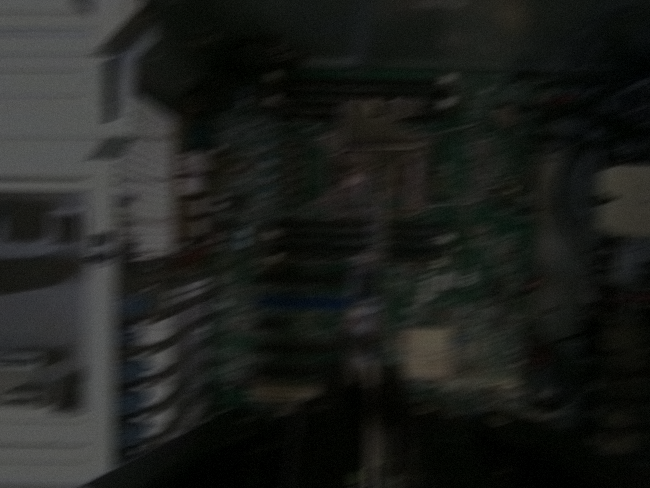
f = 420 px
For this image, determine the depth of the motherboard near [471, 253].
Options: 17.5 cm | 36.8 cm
36.8 cm
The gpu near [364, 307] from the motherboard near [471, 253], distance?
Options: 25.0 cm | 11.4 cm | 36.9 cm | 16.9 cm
25.0 cm
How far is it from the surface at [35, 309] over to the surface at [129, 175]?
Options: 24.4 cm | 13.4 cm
24.4 cm
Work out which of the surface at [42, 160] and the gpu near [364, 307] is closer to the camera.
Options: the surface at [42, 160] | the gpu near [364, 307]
the gpu near [364, 307]
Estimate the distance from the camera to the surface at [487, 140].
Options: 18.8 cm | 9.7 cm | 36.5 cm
36.5 cm
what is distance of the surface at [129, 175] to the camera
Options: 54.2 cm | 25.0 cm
25.0 cm
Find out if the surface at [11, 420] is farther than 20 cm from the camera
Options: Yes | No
Yes
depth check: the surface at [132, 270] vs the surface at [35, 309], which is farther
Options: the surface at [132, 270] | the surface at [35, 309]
the surface at [35, 309]
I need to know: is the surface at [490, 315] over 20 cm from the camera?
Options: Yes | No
Yes
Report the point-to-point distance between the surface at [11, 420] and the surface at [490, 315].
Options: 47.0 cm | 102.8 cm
47.0 cm
